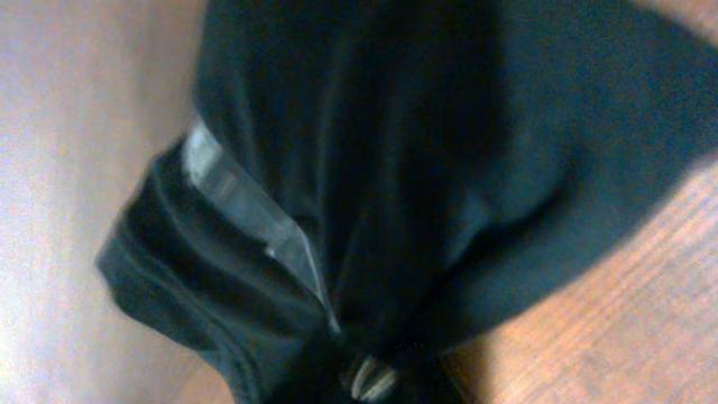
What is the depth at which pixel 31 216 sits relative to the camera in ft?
0.855

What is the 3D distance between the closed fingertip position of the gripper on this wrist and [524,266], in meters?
0.048

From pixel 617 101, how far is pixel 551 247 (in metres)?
0.037

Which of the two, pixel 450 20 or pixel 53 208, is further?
pixel 53 208

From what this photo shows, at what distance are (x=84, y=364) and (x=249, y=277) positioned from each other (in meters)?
0.211

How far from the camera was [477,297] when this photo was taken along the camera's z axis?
10.2 centimetres

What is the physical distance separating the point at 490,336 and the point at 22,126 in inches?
11.94

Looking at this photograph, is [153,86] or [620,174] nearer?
[620,174]

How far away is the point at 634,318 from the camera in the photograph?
8.6 cm

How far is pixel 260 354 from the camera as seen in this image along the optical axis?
0.527ft

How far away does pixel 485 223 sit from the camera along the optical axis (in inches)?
3.86

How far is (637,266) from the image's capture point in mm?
83

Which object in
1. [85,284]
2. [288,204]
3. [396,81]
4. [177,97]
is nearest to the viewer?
[396,81]

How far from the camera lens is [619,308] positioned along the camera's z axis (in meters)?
0.087

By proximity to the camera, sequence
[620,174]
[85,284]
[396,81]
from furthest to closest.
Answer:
[85,284] > [396,81] > [620,174]

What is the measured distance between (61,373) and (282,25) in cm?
34.3

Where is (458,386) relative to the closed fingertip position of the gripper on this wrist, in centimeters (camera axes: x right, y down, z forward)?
(3.2, 2.3, 1.7)

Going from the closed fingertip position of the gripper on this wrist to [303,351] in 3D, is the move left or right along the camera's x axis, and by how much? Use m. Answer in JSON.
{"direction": "left", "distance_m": 0.021}

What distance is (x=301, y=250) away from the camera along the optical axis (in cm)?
13.7

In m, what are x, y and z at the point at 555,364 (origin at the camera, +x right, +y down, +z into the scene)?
(0.054, 0.044, 0.097)

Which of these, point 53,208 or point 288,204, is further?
point 53,208

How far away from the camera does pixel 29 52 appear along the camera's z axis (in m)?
0.213

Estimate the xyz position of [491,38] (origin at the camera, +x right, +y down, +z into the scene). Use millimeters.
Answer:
(33, -40, 89)

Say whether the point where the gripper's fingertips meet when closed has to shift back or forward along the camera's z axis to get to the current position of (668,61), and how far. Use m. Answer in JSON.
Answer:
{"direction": "back", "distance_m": 0.020}

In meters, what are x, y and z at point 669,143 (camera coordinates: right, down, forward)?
(0.067, -0.012, 0.077)

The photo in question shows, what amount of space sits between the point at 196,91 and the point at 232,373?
0.426ft

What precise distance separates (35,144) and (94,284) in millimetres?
99
